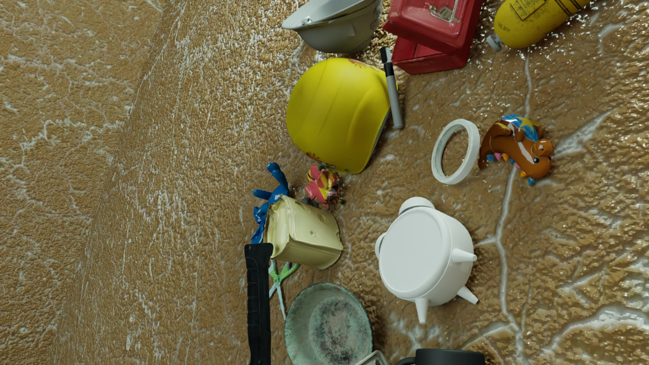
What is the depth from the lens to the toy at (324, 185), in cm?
86.2
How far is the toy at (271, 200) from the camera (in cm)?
97.5
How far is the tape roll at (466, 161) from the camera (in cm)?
65.5
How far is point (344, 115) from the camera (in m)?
0.781
